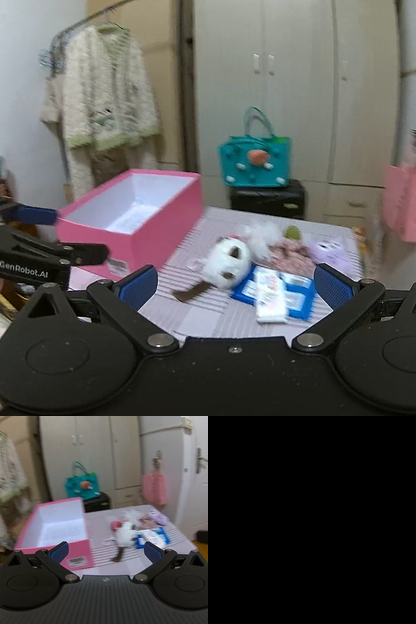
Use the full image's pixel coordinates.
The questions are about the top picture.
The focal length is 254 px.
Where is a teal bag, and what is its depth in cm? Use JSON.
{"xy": [256, 162], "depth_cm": 101.6}
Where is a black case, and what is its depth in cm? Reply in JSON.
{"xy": [267, 201], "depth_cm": 106.9}
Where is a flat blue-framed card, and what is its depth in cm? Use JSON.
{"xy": [301, 299], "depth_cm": 34.8}
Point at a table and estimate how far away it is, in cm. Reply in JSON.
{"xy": [205, 318], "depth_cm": 32.9}
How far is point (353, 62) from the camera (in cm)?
91.7
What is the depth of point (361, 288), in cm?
9.2
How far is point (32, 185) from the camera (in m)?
1.195
